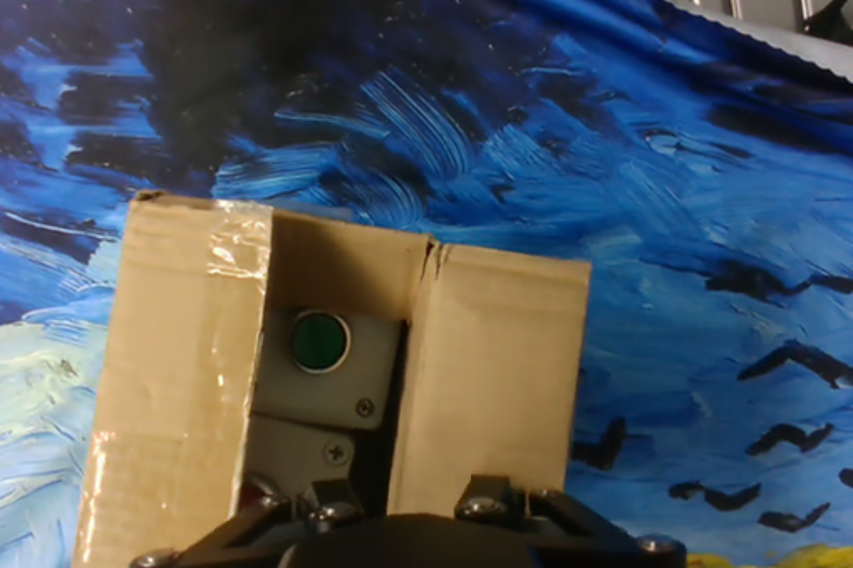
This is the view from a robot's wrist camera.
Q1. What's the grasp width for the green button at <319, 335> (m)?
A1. 0.025m.

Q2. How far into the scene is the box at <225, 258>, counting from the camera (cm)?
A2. 26.3cm.

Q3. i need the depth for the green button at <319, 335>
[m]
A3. 0.323m.

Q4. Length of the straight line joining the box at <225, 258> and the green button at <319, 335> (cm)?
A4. 7.2cm.

